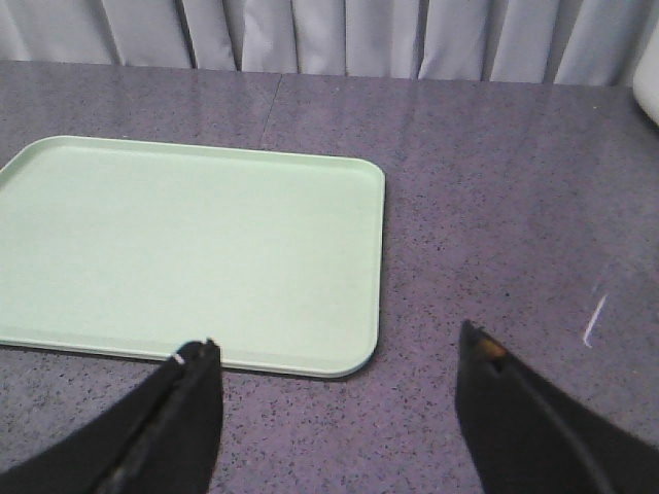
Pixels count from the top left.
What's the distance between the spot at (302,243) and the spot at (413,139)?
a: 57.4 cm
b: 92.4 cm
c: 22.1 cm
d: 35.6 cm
c
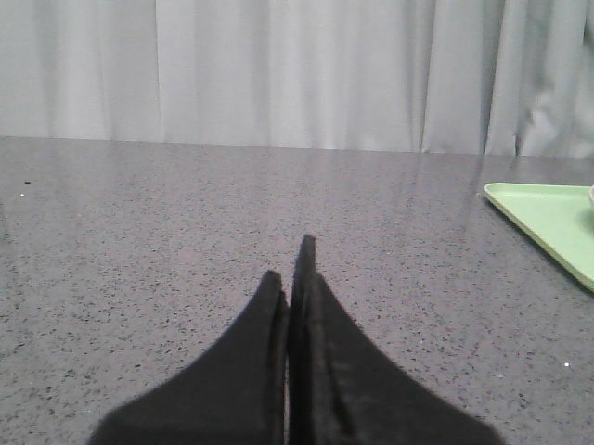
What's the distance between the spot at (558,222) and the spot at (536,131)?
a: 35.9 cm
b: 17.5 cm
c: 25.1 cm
a
